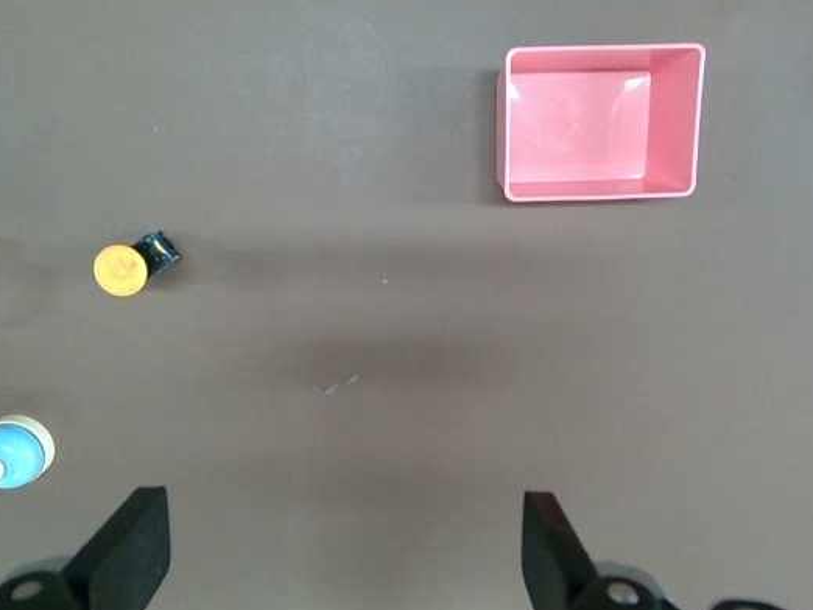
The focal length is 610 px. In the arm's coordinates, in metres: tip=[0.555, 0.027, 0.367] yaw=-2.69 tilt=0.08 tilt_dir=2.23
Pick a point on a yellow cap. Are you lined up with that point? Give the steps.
Yellow cap: at (119, 265)
Spot straight below the gripper: (368, 274)
Gap right in the picture ~ -0.182 m
Gap up in the picture ~ 0.023 m
Picture right, in the arm's axes = (cos(yaw), sin(yaw)) = (cos(-2.69), sin(-2.69)) = (-0.900, -0.436)
Picture up, in the arm's axes = (-sin(yaw), cos(yaw)) = (0.436, -0.900)
Move = gap right * picture right + gap up * picture up = -0.182 * (-0.900, -0.436) + 0.023 * (0.436, -0.900) = (0.174, 0.059) m
Target = tip + move = (0.555, 0.027) + (0.174, 0.059) = (0.729, 0.086) m
Length of the move = sqrt(0.174**2 + 0.059**2) = 0.184 m
Lined up (within 0.02 m)? 0.184 >= 0.02, so no
